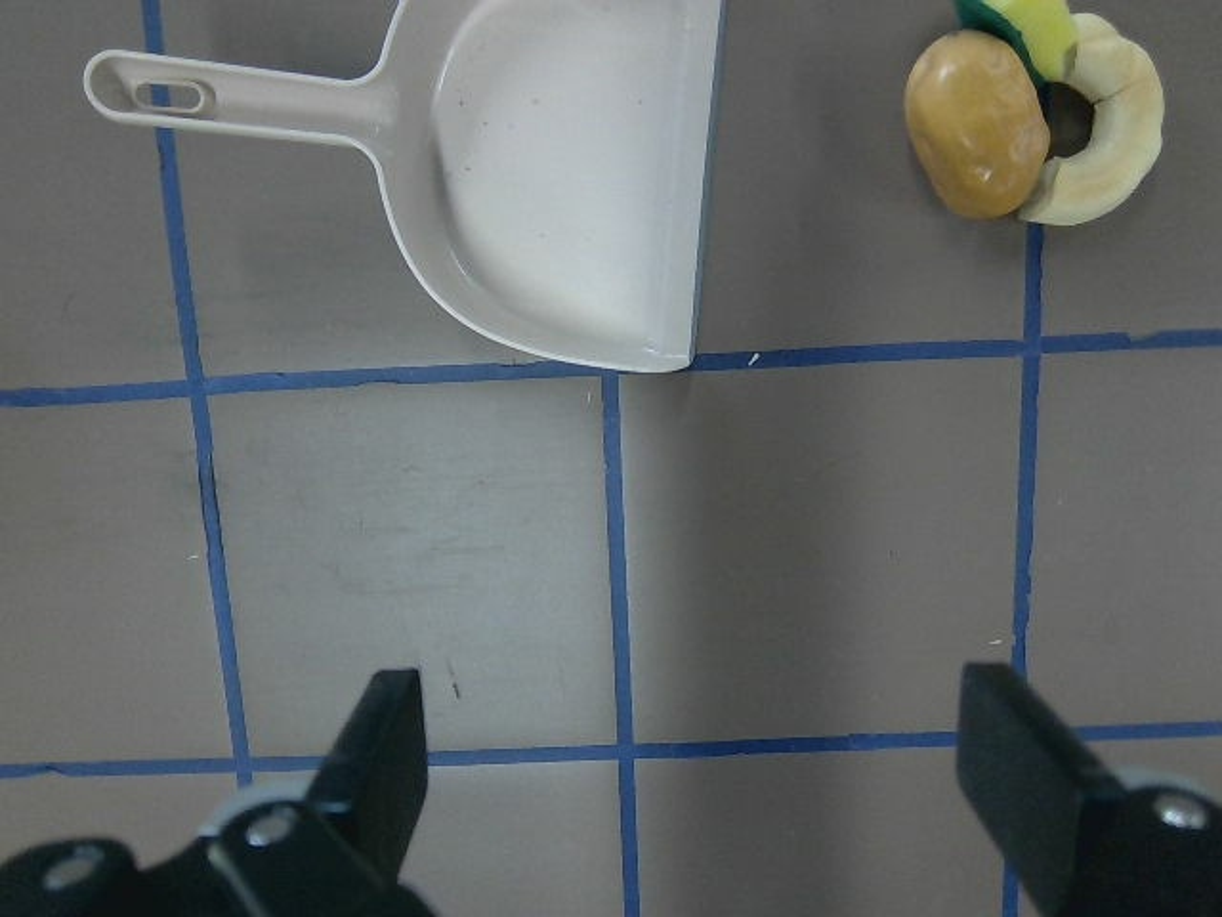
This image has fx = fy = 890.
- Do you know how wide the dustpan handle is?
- Approx. 1.3 inches
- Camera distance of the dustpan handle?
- Approx. 16.8 inches
